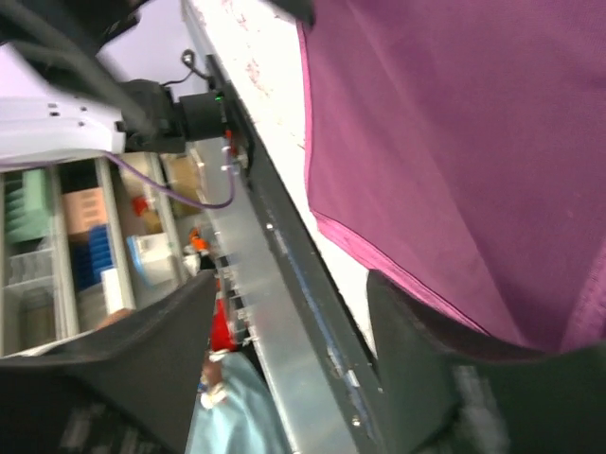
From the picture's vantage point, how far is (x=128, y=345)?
7.7 centimetres

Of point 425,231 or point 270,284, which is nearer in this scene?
point 425,231

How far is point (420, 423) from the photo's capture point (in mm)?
81

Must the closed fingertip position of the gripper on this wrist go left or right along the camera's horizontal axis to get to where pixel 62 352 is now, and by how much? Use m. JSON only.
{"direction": "left", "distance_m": 0.041}

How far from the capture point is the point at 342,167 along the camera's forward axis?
0.262 meters

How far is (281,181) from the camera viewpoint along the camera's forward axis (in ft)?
1.321

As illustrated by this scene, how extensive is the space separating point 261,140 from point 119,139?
0.579 feet

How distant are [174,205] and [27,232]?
0.889 meters

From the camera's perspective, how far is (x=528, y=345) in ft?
0.500

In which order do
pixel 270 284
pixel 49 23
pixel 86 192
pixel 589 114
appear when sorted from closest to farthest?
pixel 589 114, pixel 49 23, pixel 270 284, pixel 86 192

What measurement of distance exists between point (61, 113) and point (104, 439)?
0.450 metres

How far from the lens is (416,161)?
18.9 centimetres

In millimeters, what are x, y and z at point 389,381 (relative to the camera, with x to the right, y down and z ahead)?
(25, 46, 111)

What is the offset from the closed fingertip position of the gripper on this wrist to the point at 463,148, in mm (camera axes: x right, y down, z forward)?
(74, -54, 10)

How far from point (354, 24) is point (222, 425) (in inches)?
40.06

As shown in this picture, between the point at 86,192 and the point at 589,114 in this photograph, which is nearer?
the point at 589,114

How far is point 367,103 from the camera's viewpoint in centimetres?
21.4

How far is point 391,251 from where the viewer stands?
0.762ft

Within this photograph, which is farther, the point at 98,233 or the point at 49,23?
the point at 98,233

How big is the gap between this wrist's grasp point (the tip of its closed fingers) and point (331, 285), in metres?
0.203

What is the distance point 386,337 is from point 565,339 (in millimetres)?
75

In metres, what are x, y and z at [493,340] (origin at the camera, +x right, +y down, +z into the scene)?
(0.040, 0.024, 0.079)

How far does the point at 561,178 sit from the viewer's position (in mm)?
123

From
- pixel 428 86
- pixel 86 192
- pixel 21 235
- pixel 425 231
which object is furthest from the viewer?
pixel 86 192

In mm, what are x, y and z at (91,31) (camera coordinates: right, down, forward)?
(-108, -99, 185)

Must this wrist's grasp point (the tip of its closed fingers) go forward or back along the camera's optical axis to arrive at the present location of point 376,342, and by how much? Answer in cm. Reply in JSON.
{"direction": "back", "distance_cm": 1.9}

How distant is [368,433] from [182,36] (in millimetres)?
727
